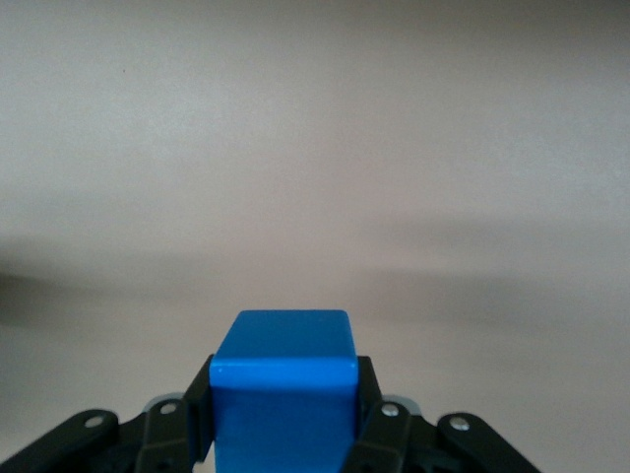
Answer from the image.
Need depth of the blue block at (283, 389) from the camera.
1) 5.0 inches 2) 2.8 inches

1

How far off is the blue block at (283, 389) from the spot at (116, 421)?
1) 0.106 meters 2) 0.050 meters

2

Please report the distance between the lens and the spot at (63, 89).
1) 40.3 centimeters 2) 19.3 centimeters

1

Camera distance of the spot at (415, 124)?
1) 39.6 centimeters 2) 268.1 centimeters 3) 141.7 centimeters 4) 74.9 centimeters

1

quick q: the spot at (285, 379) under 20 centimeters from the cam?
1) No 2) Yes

2

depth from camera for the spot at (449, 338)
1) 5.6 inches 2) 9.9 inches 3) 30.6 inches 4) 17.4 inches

4

